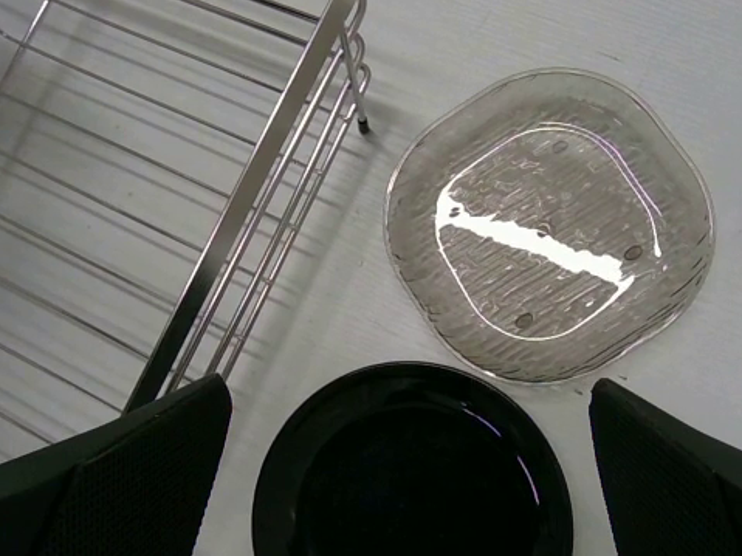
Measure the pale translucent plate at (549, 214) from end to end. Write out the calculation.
True span ≈ 15.2 cm
Endpoints: (422, 310), (674, 142)
Span in the image = √((674 − 422)² + (310 − 142)²) = 303 px
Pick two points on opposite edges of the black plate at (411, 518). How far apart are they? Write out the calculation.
True span ≈ 14.8 cm
Endpoints: (253, 525), (570, 525)
Span in the image = 570 − 253 = 317 px
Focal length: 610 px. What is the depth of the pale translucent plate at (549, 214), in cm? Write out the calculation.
Distance = focal length × true span / span in the image = 610 × 15.2 / 303 = 30.6 cm
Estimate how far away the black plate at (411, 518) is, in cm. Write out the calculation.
Distance = focal length × true span / span in the image = 610 × 14.8 / 317 = 28.5 cm
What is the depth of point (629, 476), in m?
0.120
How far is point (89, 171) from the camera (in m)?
0.348
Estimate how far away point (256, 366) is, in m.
0.318
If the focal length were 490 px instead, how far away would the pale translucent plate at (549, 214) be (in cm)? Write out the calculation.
Distance = focal length × true span / span in the image = 490 × 15.2 / 303 = 24.6 cm
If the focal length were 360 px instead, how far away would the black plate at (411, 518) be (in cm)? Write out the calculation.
Distance = focal length × true span / span in the image = 360 × 14.8 / 317 = 16.8 cm
